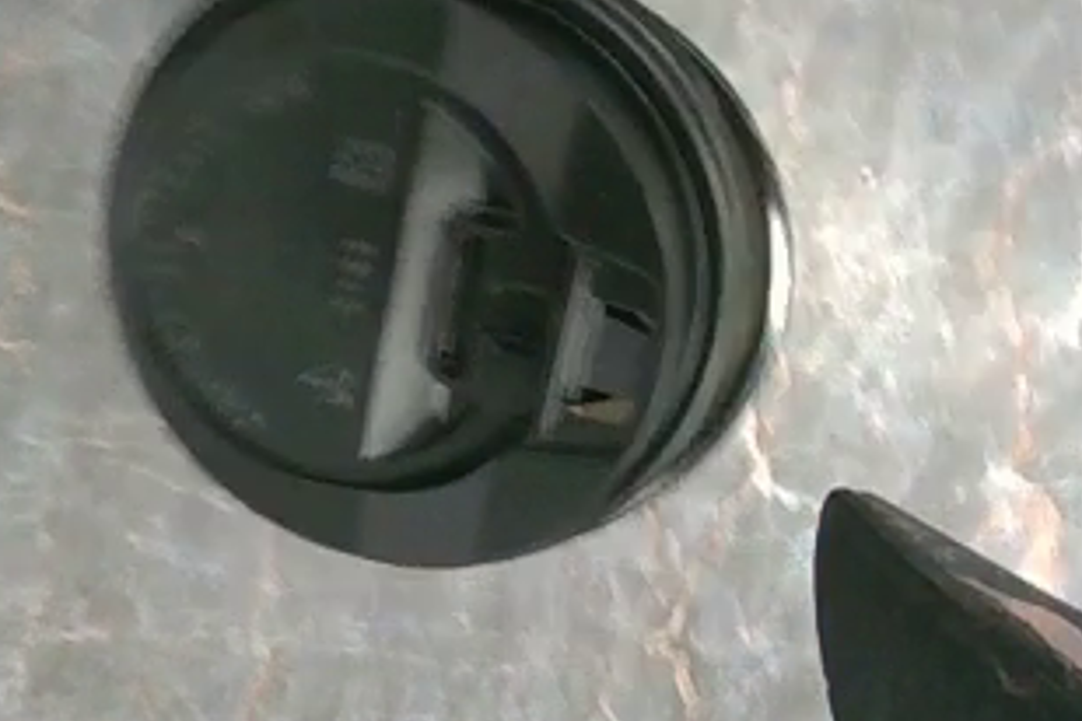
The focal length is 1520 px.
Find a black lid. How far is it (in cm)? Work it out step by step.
Pixel: (446, 201)
Endpoints: (212, 470), (660, 22)
Apparent span = √((660 - 212)² + (470 - 22)²) = 634 px
Real span ≈ 8.4 cm
Distance = focal length · real span / apparent span = 1520 · 8.4 / 634 = 20.1 cm
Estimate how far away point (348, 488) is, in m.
0.205
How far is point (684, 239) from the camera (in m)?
0.182
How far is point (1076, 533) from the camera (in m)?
0.323
